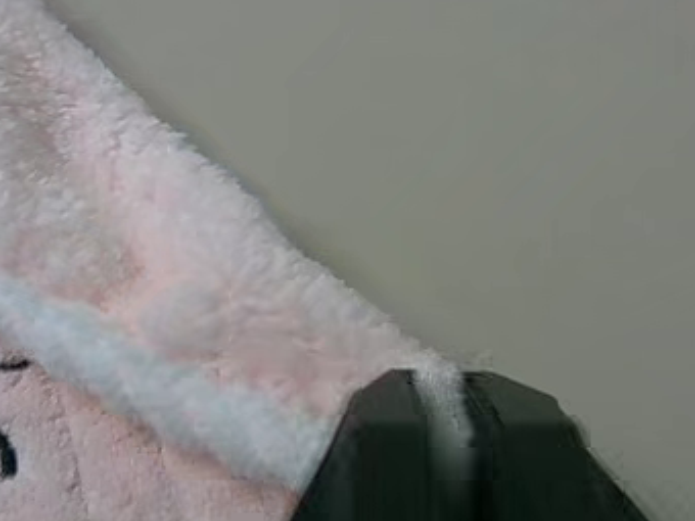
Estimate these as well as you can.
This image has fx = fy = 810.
Input: Tell me how far it is between the spot at [440, 440] and the spot at [223, 485]. Report lengths in meters. Format: JSON
Output: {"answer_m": 0.035}
Input: Tell me which of the spot at [129, 164] and the spot at [223, 485] sits nearer to the lens. Format: JSON
Output: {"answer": "spot at [223, 485]"}
Input: Is the spot at [160, 354] less than 0.2m away from where the picture was taken? Format: JSON
Output: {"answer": true}
Input: What depth would a depth sensor at the camera report for the spot at [422, 360] (meters)? Format: JSON
Output: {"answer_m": 0.107}
Input: I'm trying to tell which is farther from the camera, the spot at [236, 425] or the spot at [477, 438]. Format: JSON
Output: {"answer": "spot at [236, 425]"}
Input: Q: distance between the spot at [236, 425] and the spot at [160, 354] (meters)? Format: JSON
Output: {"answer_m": 0.015}
Input: Quick one: depth of the spot at [440, 440] (meters)? Format: JSON
Output: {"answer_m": 0.083}
Input: Find the real distance, not the image one, between the spot at [477, 438] and the spot at [129, 164]. Report lengths in meters. Format: JSON
Output: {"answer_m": 0.076}
